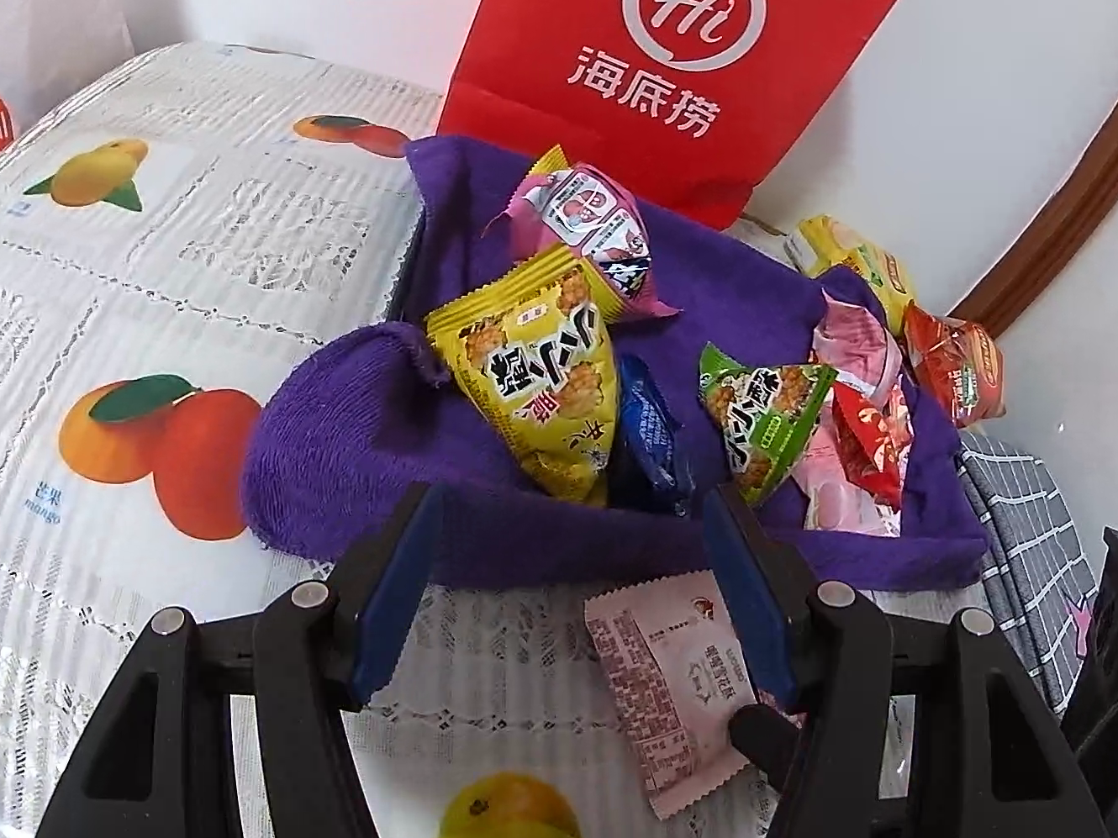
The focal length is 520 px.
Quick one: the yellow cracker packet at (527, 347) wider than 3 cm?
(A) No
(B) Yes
(B)
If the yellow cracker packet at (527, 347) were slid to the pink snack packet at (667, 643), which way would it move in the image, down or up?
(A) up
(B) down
(B)
